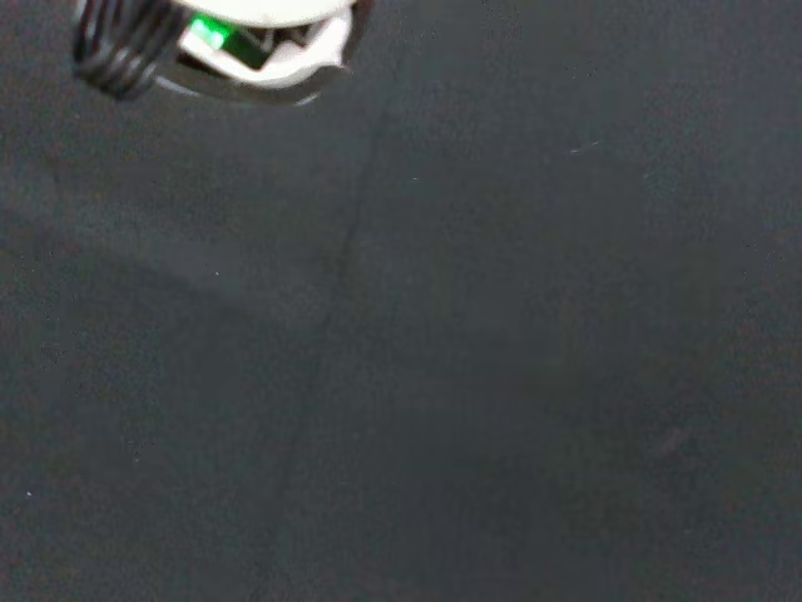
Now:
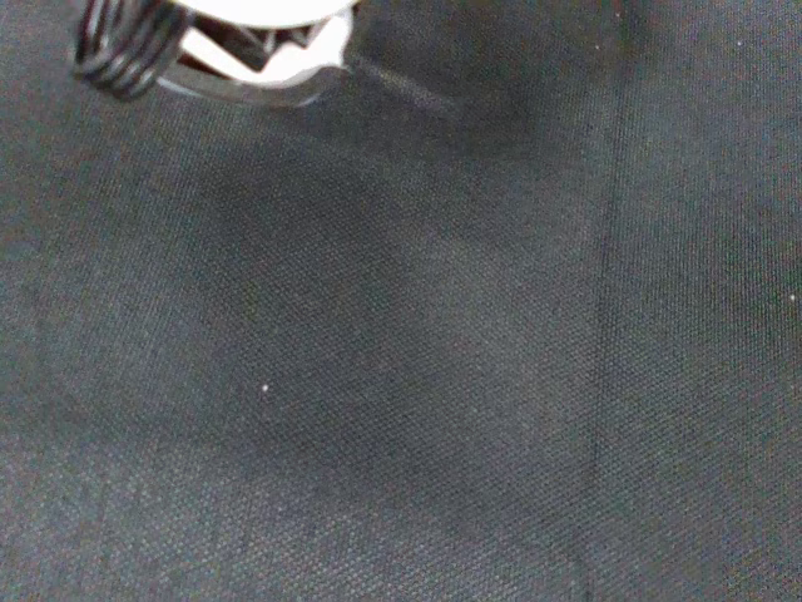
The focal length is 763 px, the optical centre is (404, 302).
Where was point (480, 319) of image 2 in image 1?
[301, 261]
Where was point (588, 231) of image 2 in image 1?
[347, 236]
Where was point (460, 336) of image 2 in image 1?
[292, 266]
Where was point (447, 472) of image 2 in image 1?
[280, 313]
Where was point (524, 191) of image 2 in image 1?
[326, 216]
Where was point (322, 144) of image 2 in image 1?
[249, 180]
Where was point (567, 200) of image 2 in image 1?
[341, 222]
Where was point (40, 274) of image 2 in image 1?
[135, 210]
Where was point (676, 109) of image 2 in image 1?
[391, 195]
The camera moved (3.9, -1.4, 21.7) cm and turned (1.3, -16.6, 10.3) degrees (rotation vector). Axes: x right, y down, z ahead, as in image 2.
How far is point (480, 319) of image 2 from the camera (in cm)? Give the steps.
In image 1: (301, 261)
Lens distortion: small
With the camera's turn undone = (301, 261) rotated by (-1.3, 16.6, -10.3) degrees = (518, 277)
Parallax in y = 277 - 319 = -42 px
Pixels from centre = 277 - 302 = -25 px
Depth = (focal length * move down - pixels from centre * move ahead) / parallax = (763 * (-1.4) - (-25) * 21.7) / (-42) = (-1068.2 - (-542.5)) / (-42) = -525.7 / (-42) = 12.5 cm
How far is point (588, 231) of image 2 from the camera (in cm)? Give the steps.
In image 1: (347, 236)
Lens distortion: small
With the camera's turn undone = (347, 236) rotated by (-1.3, 16.6, -10.3) degrees = (560, 244)
Parallax in x = 560 - 588 = -28 px
Pixels from centre = 560 - 404 = 156 px
Depth = (focal length * move right - pixels from centre * move ahead) / parallax = (763 * 3.9 - 156 * 21.7) / (-28) = (2975.7 - 3385.2) / (-28) = -409.5 / (-28) = 14.6 cm
